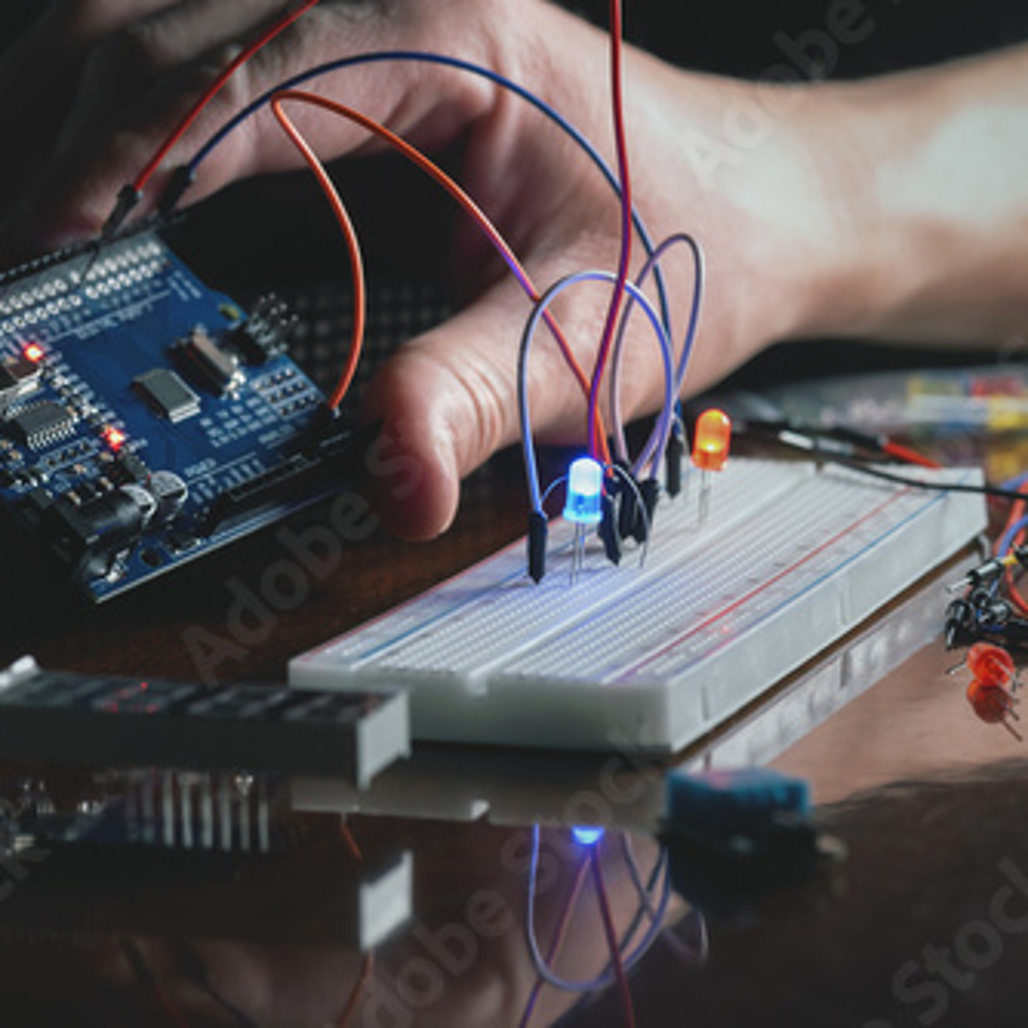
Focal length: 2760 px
From the camera, the arduino board at (127,407) is more distant than the electronic component with wire leads at (189,724) by 81 millimeters.
Seen from the camera, point (534,574) lies at a depth of 401 millimeters.
Looking through the camera, the blue plastic component at (734,798) is about 332 millimeters away.
The distance between the lens and the white breadboard is 387 millimeters.
